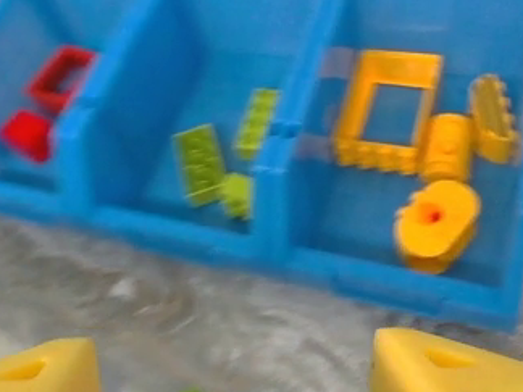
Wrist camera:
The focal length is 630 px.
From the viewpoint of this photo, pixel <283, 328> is 45.4 centimeters away.
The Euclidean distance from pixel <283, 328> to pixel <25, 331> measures 20.1 centimeters.
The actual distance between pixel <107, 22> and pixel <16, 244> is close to 23.4 centimeters.
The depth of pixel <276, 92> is 53.5 centimeters.
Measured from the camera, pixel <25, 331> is 49.0 centimeters away.
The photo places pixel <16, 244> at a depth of 53.3 centimeters.
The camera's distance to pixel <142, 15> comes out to 48.9 centimeters.
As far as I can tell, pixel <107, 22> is 60.9 centimeters from the camera.
